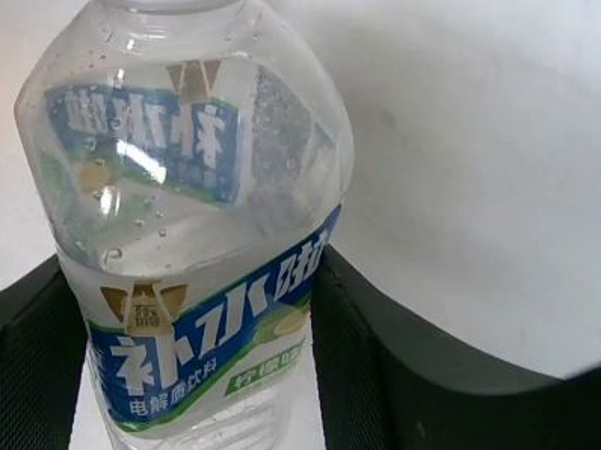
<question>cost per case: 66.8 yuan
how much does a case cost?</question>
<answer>a case costs 66.8 yuan.</answer>
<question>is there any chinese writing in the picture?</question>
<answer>yes, there are chinese characters printed in the picture.</answer>
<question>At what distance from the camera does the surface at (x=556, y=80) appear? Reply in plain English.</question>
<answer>Along the camera's viewing axis, the surface at (x=556, y=80) is 234 mm out.</answer>
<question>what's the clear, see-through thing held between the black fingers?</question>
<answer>a plastic drink bottle</answer>
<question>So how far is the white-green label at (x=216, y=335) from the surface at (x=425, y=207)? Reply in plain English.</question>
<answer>The actual distance between the white-green label at (x=216, y=335) and the surface at (x=425, y=207) is close to 173 mm.</answer>
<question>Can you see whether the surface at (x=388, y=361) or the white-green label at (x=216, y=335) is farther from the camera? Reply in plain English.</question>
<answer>When the surface at (x=388, y=361) and the white-green label at (x=216, y=335) are compared by camera distance, the farther is the white-green label at (x=216, y=335).</answer>
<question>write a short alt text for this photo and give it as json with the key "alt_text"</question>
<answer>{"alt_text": "a clear plastic drink bottle with a blue, white and green label held between two black gripper fingers over a pale surface"}</answer>
